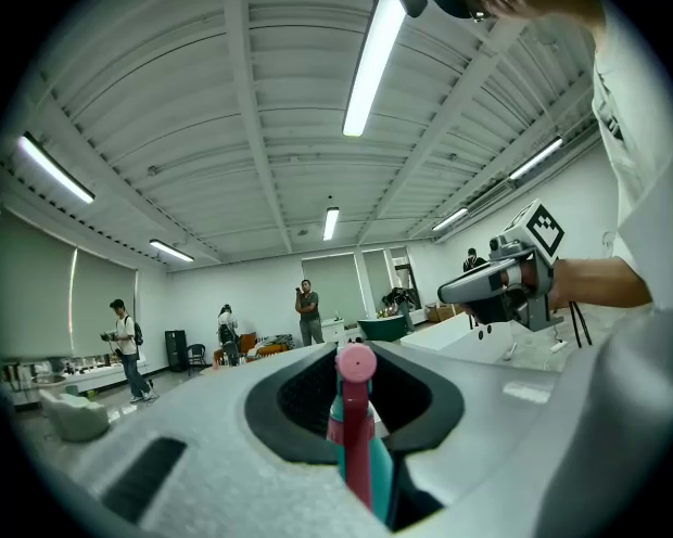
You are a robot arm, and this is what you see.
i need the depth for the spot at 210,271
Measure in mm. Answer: 3896 mm
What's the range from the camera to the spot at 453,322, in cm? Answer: 193.7 cm
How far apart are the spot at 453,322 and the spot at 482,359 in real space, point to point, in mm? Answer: 649 mm
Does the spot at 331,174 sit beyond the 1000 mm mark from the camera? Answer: yes
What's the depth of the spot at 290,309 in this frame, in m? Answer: 4.088 m
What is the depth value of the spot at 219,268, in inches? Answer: 156.4 in
